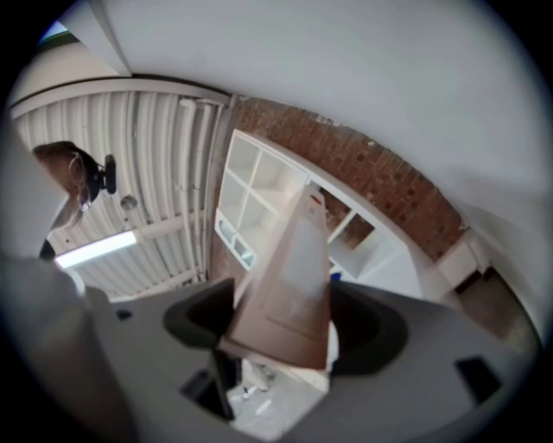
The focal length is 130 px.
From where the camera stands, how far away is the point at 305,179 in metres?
0.573

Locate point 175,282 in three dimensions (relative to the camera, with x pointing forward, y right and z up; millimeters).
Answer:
(2859, -2870, -1780)

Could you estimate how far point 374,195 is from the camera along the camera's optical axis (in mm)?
655

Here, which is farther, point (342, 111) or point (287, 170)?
point (287, 170)

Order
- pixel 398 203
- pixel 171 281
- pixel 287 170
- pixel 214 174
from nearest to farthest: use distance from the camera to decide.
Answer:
pixel 398 203, pixel 287 170, pixel 214 174, pixel 171 281

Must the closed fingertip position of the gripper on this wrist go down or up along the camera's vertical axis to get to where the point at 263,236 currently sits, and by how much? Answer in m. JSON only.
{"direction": "down", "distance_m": 0.104}

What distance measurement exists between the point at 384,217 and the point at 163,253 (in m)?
3.378

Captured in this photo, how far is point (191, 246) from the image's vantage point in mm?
2043

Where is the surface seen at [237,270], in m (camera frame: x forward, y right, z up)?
(2.065, -0.704, -0.876)

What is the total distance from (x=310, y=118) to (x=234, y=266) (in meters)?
2.206

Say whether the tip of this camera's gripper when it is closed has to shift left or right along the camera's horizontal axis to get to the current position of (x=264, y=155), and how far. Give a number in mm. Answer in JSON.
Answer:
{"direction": "left", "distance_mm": 74}

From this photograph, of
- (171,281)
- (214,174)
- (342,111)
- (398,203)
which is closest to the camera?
(342,111)

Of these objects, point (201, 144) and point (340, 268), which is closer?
point (340, 268)

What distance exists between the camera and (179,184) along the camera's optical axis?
162.3cm

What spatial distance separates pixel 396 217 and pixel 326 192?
1.507ft

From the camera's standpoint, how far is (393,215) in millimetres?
610

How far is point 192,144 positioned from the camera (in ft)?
4.245

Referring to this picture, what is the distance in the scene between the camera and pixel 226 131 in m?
1.280

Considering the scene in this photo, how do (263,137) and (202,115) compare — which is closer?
(263,137)

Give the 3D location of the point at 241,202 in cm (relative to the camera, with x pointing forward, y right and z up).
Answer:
(130.1, -38.2, 16.2)

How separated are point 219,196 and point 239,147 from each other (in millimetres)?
1051

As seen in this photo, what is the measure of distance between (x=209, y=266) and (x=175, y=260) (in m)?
0.883

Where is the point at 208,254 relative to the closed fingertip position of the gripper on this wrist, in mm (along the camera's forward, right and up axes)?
(2590, -1587, -769)

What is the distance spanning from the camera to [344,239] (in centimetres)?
83.6

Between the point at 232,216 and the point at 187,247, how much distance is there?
2.253 m

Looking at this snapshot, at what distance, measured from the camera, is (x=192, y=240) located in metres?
2.234

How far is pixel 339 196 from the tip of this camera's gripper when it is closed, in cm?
49.1
